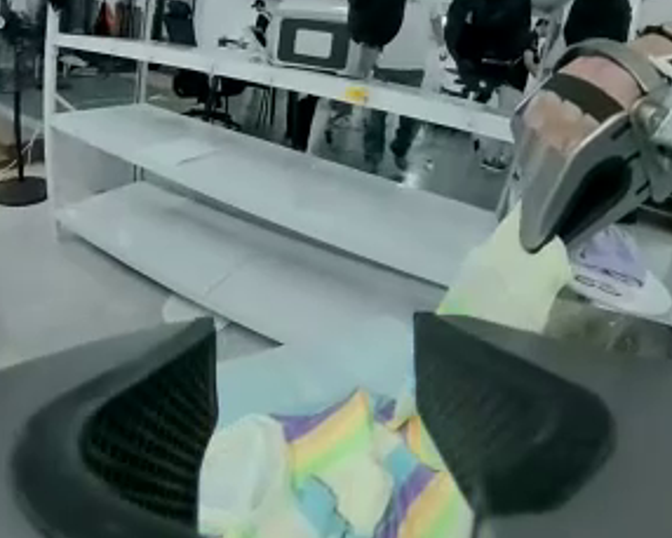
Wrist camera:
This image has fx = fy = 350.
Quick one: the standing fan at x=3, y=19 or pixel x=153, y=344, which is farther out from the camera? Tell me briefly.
The more distant is the standing fan at x=3, y=19.
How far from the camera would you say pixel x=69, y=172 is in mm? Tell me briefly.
That's 2056 millimetres.
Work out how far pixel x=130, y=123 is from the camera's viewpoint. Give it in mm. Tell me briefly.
It's about 1317 millimetres away.
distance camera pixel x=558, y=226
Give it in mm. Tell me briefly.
Around 232 millimetres.
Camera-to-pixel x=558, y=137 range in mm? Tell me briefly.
Approximately 207 millimetres.
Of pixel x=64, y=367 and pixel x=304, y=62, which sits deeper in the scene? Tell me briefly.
It's pixel x=304, y=62.
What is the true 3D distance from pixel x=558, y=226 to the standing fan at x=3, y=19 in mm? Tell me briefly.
Roughly 2334 millimetres in a straight line.
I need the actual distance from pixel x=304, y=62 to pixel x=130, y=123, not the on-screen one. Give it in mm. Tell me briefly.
I get 910 millimetres.
